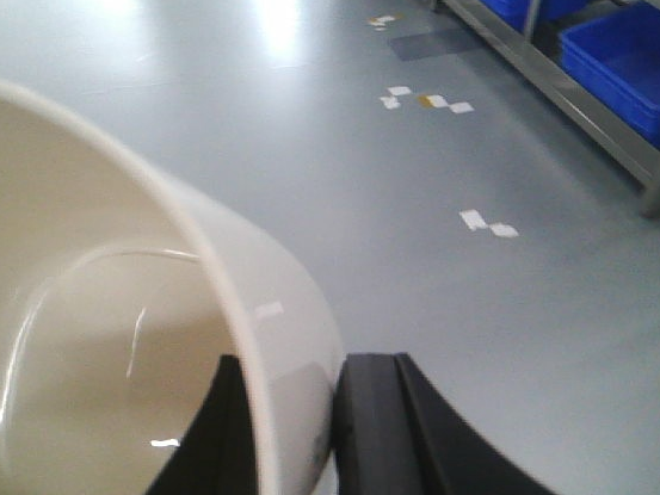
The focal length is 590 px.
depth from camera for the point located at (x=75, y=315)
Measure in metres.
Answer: Roughly 0.18 metres.
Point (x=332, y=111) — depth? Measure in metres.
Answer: Roughly 1.86 metres.
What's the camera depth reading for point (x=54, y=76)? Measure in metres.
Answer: Roughly 2.05 metres.
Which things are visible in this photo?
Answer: A pale rounded object held by dark gripper fingers, a smooth grey surface with small checkered markers, a metal frame and blue containers are visible.
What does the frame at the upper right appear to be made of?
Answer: Metal.
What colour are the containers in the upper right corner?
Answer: The containers are blue.
